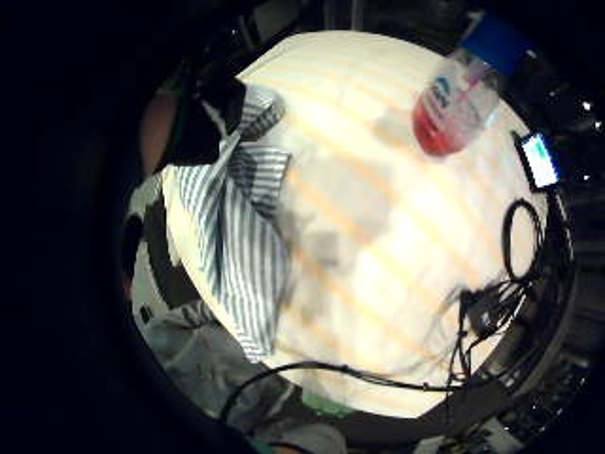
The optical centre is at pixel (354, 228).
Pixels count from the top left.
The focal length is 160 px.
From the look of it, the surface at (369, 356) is 6 inches from the camera.
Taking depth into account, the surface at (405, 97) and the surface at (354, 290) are 13 inches apart.
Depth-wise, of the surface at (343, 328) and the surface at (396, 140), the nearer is the surface at (343, 328).
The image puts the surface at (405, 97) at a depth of 8 inches.
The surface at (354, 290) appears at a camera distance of 7 inches.
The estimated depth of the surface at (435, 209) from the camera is 7 inches.
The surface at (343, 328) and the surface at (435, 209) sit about 8 inches from each other.
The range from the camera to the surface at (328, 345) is 6 inches.
